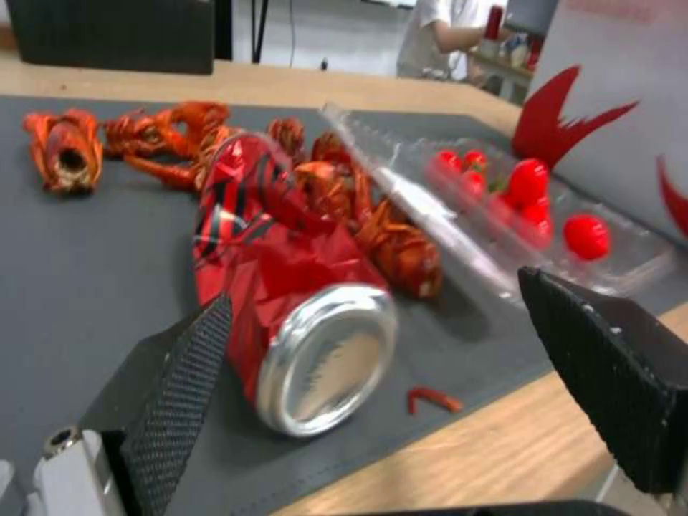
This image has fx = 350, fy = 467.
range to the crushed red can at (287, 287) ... 12.9 cm
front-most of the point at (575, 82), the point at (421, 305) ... the point at (421, 305)
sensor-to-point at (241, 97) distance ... 44.3 cm
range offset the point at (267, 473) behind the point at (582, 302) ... 2.8 cm
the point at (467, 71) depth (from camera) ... 177.5 cm
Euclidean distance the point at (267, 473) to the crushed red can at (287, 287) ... 4.9 cm
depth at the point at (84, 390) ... 12.9 cm
